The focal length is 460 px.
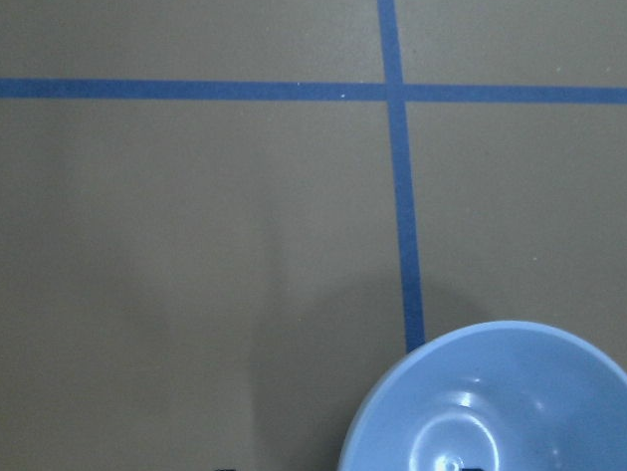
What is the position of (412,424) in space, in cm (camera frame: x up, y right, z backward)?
(-8.3, 4.3, -20.2)

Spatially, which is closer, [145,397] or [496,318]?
[145,397]

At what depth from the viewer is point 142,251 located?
8.30 inches

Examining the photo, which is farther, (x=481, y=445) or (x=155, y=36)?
(x=155, y=36)

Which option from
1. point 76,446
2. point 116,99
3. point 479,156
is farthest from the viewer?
point 479,156

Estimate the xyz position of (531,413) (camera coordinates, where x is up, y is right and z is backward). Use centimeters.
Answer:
(-7.8, 9.6, -20.3)

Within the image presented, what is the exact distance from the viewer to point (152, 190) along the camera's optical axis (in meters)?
0.22

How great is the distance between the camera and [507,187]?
0.794 ft

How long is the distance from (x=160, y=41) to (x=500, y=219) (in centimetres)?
19.3

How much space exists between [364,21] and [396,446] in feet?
0.69

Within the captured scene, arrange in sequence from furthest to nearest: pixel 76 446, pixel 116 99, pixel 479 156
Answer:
1. pixel 479 156
2. pixel 116 99
3. pixel 76 446

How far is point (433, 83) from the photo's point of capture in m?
0.25

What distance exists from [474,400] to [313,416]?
72 mm

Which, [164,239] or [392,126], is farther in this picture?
[392,126]

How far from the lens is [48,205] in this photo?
208mm

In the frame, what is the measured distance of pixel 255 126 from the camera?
0.748ft

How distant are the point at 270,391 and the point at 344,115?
0.457 ft

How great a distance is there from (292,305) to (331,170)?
6.9 cm

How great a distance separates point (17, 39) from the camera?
21.8 cm

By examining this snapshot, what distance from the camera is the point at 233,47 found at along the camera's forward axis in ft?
0.76

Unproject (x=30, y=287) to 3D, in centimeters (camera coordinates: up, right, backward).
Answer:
(-2.3, -12.4, -20.2)

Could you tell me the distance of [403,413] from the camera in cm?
20.0

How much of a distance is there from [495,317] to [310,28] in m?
0.17
